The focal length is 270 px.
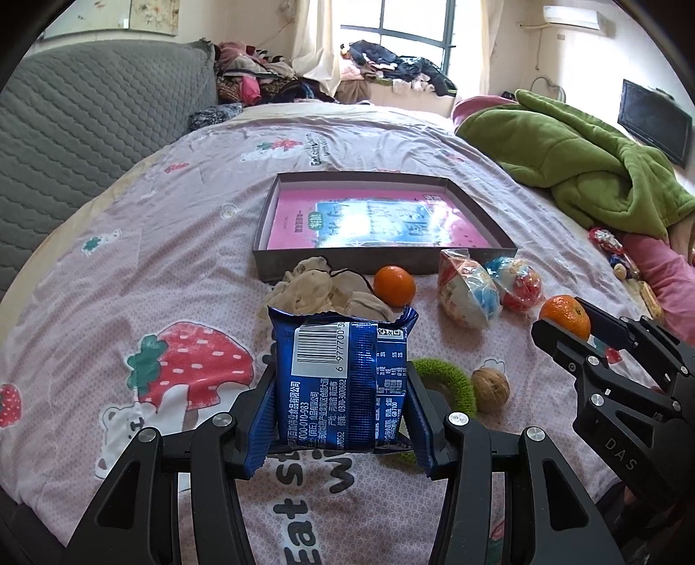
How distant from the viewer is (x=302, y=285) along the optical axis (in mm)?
187

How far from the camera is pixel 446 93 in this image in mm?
2100

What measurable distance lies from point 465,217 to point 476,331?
0.229 m

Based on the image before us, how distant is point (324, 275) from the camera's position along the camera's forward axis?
0.650 feet

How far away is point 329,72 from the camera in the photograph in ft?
5.795

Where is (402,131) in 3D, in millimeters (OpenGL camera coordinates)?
(195, 546, -743)

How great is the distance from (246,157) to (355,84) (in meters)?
2.364

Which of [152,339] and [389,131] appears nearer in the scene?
[152,339]

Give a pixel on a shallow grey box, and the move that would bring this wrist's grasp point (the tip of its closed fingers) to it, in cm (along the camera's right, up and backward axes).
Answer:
(382, 258), offset (3.8, 7.3, -12.8)

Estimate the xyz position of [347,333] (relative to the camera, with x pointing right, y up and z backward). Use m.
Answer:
(0.002, -0.014, -0.104)

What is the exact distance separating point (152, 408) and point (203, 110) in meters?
1.436

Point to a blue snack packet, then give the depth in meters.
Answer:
[342,373], 0.098 meters

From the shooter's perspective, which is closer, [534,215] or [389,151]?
[534,215]

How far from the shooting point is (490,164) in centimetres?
56.5

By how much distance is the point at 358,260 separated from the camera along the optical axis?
257 millimetres

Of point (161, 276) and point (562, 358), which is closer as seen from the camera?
point (562, 358)

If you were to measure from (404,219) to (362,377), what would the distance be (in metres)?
0.299

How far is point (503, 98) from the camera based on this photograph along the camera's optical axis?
621 millimetres

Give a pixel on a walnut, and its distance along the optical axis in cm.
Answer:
[490,387], 16.2 cm

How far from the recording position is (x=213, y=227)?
317 millimetres
